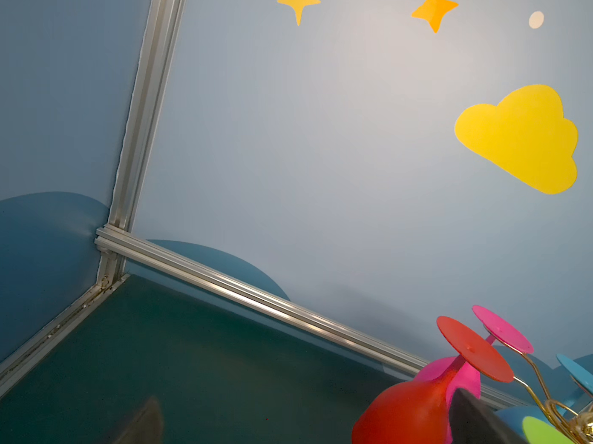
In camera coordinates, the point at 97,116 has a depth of 0.432 m.
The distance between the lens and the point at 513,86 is 0.469 m.
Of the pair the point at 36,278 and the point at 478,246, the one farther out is the point at 478,246.
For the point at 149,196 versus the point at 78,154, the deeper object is the point at 149,196.
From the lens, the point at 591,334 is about 0.622 m away.
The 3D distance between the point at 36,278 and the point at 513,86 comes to 0.777 m.
